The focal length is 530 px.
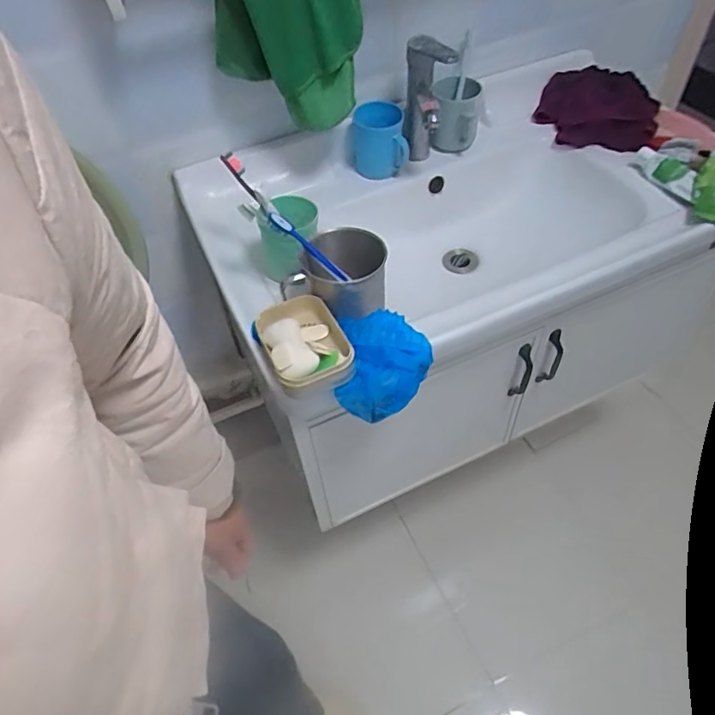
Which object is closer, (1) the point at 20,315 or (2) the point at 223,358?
(1) the point at 20,315

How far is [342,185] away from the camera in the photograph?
839mm

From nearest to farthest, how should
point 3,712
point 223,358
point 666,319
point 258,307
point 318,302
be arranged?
point 3,712 → point 318,302 → point 258,307 → point 666,319 → point 223,358

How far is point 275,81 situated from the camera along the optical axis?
26.99 inches

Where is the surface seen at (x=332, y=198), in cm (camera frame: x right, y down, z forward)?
(-4.0, -24.9, 83.1)

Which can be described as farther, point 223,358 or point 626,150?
point 223,358

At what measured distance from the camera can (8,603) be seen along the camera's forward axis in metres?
0.161

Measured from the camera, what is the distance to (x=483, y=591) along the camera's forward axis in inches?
60.30

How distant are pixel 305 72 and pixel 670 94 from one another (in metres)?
0.896

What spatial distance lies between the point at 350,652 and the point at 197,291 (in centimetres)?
82.5

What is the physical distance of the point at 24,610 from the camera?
0.165 m

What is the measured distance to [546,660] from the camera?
1.409m

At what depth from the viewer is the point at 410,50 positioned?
74.0cm

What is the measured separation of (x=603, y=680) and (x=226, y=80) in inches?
61.01

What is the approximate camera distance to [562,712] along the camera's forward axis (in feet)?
4.348

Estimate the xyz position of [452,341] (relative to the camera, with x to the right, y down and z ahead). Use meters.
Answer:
(0.114, -0.019, 0.639)

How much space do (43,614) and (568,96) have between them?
1.033 meters

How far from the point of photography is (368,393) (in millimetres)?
576

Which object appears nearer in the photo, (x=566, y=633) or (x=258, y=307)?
(x=258, y=307)

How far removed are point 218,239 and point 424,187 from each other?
0.341 metres

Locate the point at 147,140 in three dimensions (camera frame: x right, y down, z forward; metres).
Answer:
(-0.310, -0.321, 0.785)

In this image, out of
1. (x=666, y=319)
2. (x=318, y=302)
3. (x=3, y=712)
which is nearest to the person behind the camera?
(x=3, y=712)

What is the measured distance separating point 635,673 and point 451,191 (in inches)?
48.66
